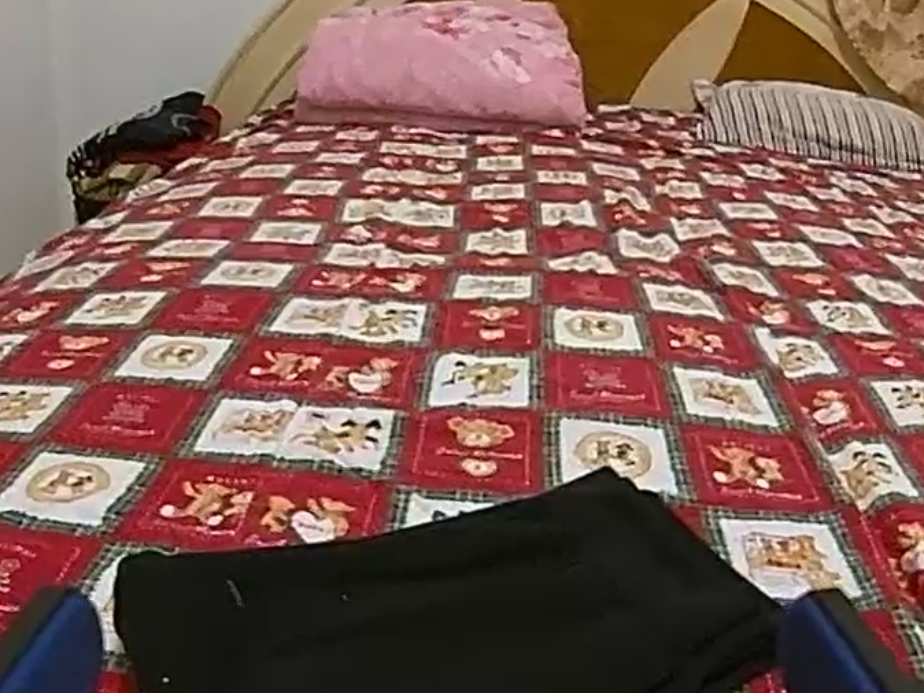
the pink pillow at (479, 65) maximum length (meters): 0.55
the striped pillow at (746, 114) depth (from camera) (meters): 1.58
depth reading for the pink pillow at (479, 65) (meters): 1.54
